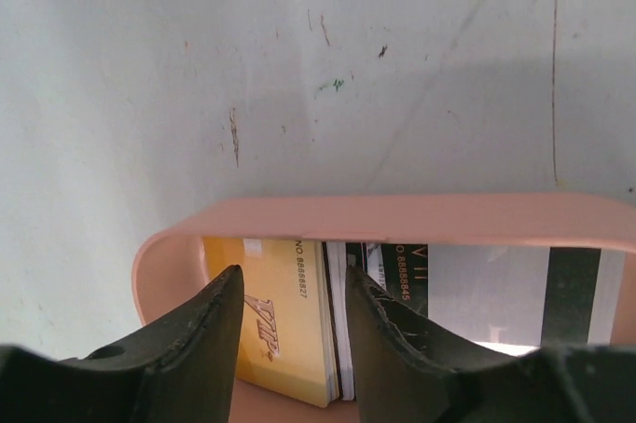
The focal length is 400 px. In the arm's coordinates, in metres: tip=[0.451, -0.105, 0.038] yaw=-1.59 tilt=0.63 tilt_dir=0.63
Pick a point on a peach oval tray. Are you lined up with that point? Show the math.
Peach oval tray: at (558, 219)
Going straight down, the gripper lands at: (298, 267)
Offset right in the image: about 0.078 m
Offset up in the image: about 0.034 m
Image right, in the arm's axes = (cos(yaw), sin(yaw)) = (cos(-1.59), sin(-1.59)) = (-0.019, -1.000)
Image up, in the arm's axes = (-sin(yaw), cos(yaw)) = (1.000, -0.019)
Move = offset right * image right + offset up * image up = 0.078 * (-0.019, -1.000) + 0.034 * (1.000, -0.019) = (0.033, -0.079) m
New position = tip + move = (0.451, -0.105) + (0.033, -0.079) = (0.484, -0.184) m
Distance to move = sqrt(0.033^2 + (-0.079)^2) = 0.086 m
Lined up (within 0.02 m)? 0.086 >= 0.02, so no
